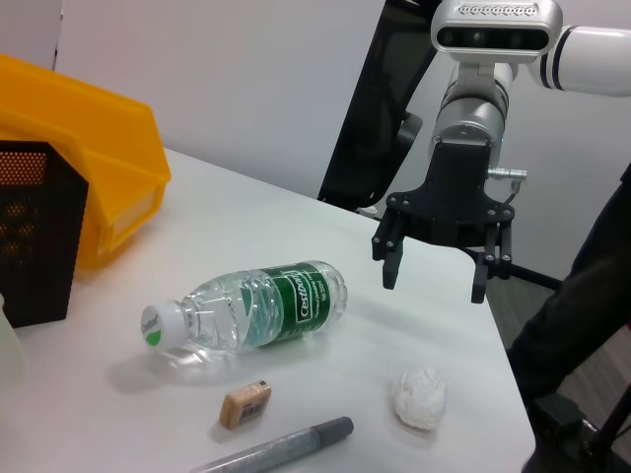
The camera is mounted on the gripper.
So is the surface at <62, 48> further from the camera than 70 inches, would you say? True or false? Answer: false
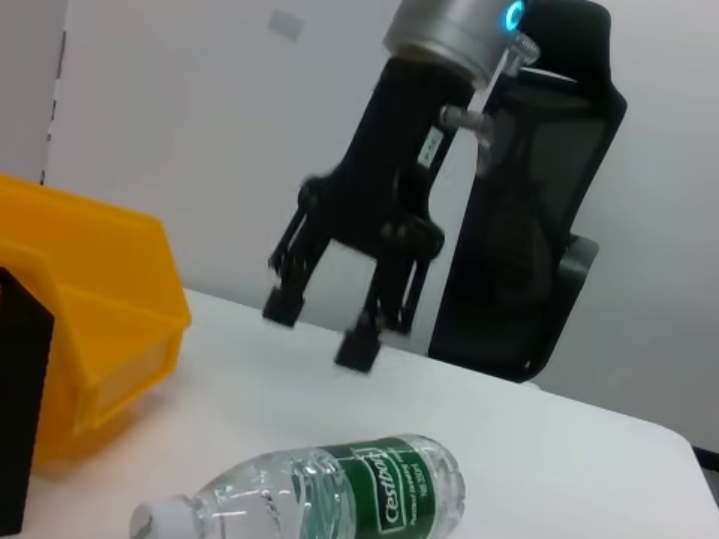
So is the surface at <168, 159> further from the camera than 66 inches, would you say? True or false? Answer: false
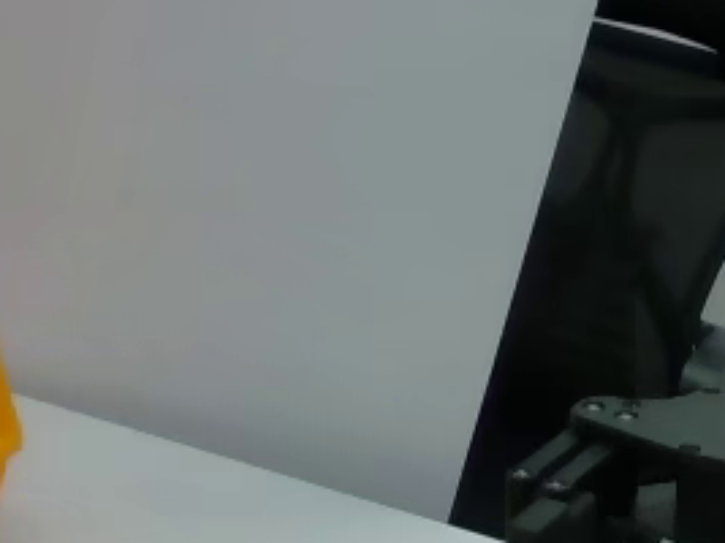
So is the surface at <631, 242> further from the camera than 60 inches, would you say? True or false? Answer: true
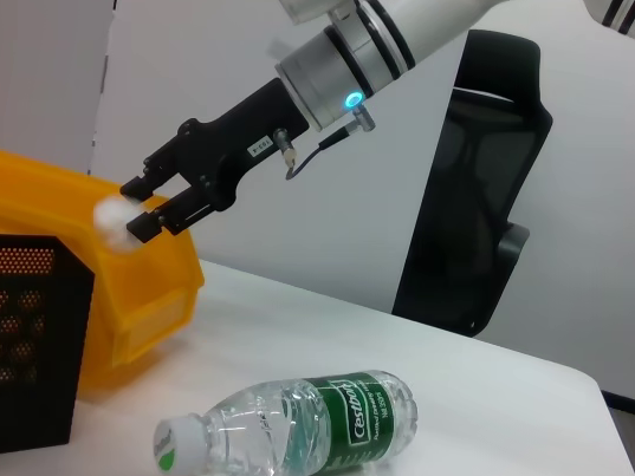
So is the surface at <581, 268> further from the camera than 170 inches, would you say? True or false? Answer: false
